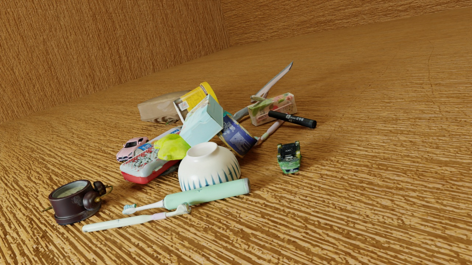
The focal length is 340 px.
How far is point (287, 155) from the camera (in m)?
0.594
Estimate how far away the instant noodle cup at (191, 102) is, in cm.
101.3
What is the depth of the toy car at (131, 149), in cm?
91.0
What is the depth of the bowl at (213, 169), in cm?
62.4
